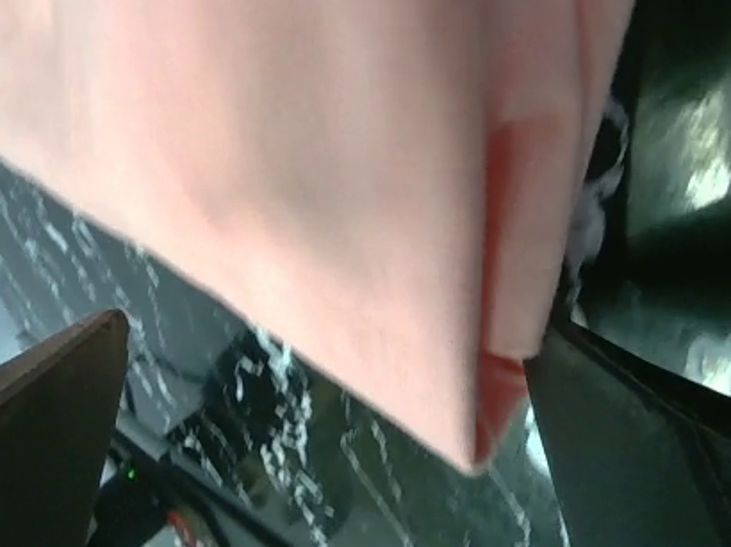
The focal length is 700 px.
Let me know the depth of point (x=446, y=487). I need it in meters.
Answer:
Looks like 0.240 meters.
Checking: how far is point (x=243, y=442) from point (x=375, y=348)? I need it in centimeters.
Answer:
25.0 centimeters or so.
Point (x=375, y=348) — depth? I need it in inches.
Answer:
That's 5.9 inches.
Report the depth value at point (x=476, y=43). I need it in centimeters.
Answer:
Point (x=476, y=43) sits about 10.0 centimeters away.
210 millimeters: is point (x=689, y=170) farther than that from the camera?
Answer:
no
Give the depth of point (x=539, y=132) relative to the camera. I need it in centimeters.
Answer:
Roughly 11.0 centimeters.
